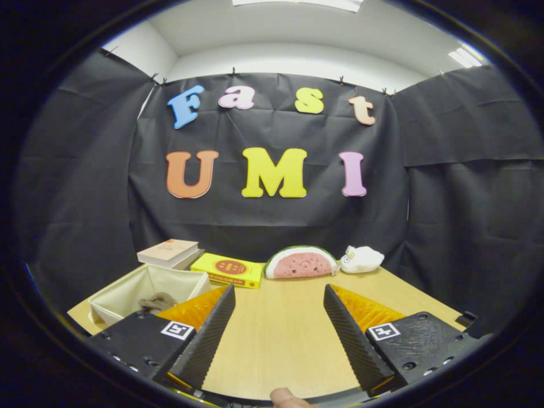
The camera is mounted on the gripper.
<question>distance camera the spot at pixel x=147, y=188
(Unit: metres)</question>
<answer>Estimated at 0.965 m.</answer>
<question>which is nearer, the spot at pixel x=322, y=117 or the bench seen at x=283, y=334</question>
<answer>The bench seen at x=283, y=334 sits closer.</answer>
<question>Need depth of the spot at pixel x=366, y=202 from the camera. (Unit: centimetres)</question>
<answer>Looks like 103.1 cm.</answer>
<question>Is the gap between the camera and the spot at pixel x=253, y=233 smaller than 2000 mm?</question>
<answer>Yes</answer>
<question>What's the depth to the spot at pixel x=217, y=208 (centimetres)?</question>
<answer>It's roughly 101.3 cm from the lens.</answer>
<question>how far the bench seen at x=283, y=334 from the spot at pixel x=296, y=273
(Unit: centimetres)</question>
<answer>Estimated: 35.0 cm.</answer>
